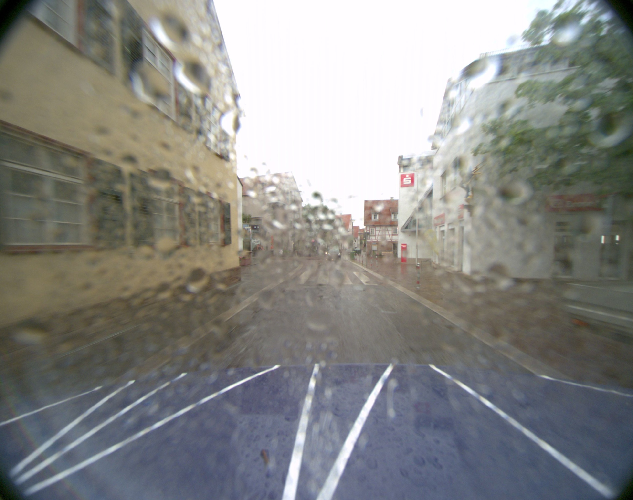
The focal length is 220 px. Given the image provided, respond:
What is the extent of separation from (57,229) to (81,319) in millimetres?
1404

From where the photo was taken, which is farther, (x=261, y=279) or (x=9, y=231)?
(x=261, y=279)

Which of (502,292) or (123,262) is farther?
(502,292)

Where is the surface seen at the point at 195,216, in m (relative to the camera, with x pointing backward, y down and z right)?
(-6.38, -1.04, -3.52)

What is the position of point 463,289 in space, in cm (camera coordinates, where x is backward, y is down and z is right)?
(-1135, 191, 746)

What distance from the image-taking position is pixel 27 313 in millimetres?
2870

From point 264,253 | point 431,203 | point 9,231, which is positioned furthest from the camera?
point 264,253

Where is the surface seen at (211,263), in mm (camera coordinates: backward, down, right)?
(-7170, 346, -3431)

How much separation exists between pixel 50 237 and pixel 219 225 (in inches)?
184

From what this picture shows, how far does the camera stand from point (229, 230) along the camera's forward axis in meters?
8.32

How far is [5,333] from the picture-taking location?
2.67m

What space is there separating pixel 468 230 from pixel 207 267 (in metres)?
11.0

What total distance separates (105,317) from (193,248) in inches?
105

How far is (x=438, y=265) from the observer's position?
15519 mm

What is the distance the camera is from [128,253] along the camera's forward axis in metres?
4.24

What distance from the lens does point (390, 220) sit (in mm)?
39057

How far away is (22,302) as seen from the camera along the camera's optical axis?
283cm

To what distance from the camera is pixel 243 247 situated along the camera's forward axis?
36.0 meters

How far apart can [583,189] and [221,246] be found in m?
13.9

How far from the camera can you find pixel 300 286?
939 centimetres

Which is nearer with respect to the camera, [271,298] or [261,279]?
[271,298]

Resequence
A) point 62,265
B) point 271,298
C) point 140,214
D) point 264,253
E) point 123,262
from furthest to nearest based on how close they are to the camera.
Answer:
point 264,253 → point 271,298 → point 140,214 → point 123,262 → point 62,265

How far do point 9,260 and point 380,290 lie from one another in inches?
321
